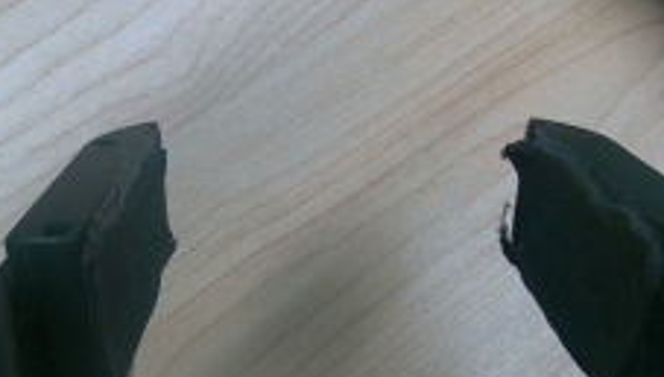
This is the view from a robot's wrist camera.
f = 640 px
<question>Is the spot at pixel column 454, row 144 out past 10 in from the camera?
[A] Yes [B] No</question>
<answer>B</answer>
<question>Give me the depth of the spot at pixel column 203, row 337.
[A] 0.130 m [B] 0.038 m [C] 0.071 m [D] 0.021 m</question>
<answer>A</answer>
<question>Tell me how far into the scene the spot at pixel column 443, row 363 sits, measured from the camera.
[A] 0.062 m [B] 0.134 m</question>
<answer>B</answer>
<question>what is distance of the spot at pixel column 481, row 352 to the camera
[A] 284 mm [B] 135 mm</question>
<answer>B</answer>
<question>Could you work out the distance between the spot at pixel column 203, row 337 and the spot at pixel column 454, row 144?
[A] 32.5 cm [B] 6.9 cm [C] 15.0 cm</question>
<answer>B</answer>
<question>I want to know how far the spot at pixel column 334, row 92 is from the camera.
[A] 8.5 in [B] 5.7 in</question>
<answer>B</answer>
